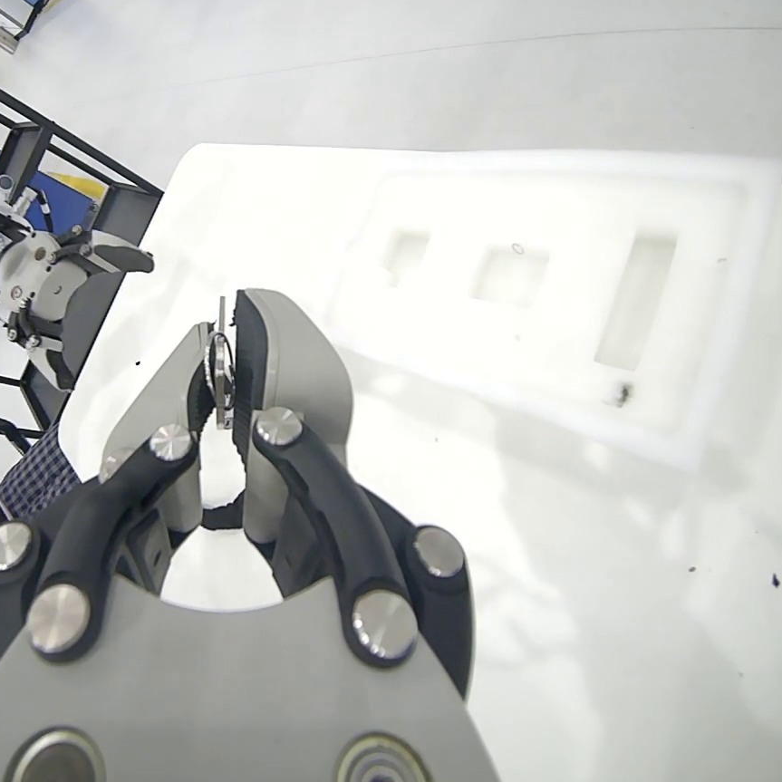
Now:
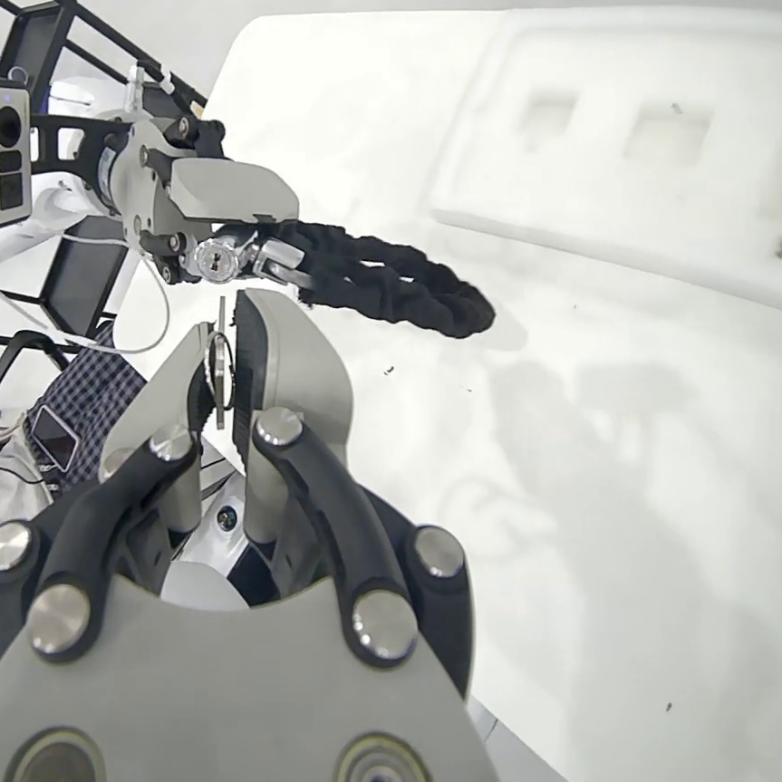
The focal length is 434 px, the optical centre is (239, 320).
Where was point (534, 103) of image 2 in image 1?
[399, 241]
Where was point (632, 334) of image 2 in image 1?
[491, 475]
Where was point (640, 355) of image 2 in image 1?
[498, 498]
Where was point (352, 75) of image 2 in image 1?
[265, 201]
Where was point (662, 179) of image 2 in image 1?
[507, 320]
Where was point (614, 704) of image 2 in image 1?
out of view
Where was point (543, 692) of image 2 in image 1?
out of view
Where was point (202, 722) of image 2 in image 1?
on the gripper
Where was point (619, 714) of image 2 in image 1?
out of view
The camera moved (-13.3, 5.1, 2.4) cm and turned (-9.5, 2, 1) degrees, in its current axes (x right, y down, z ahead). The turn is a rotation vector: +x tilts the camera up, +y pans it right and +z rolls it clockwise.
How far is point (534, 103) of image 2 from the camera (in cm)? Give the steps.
In image 1: (399, 241)
Lens distortion: too large to triangulate
Depth: about 38.0 cm
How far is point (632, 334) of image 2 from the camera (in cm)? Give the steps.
In image 1: (491, 475)
Lens distortion: too large to triangulate
Depth: about 33.4 cm
